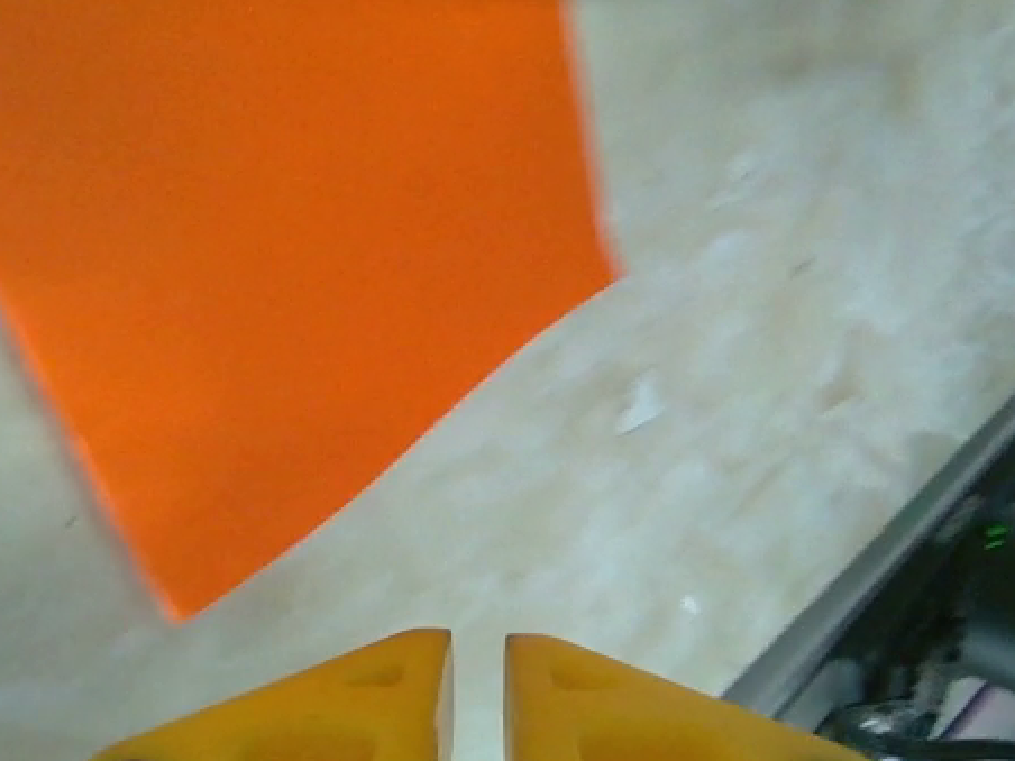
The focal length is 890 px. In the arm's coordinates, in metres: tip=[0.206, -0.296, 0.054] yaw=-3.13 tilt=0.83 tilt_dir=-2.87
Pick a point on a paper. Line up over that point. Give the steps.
Paper: pixel (263, 189)
Going straight down, the gripper lands at: (258, 545)
Error right in the image ≈ 0.004 m
Error up in the image ≈ 0.049 m
Image right, in the arm's axes = (cos(yaw), sin(yaw)) = (cos(-3.13), sin(-3.13)) = (-1.000, -0.012)
Image up, in the arm's axes = (-sin(yaw), cos(yaw)) = (0.012, -1.000)
Move = error right * image right + error up * image up = 0.004 * (-1.000, -0.012) + 0.049 * (0.012, -1.000) = (-0.003, -0.049) m
New position = tip + move = (0.206, -0.296) + (-0.003, -0.049) = (0.203, -0.345) m
Distance to move = sqrt((-0.003)^2 + (-0.049)^2) = 0.049 m
Lined up already (within 0.02 m)? 0.049 >= 0.02, so no
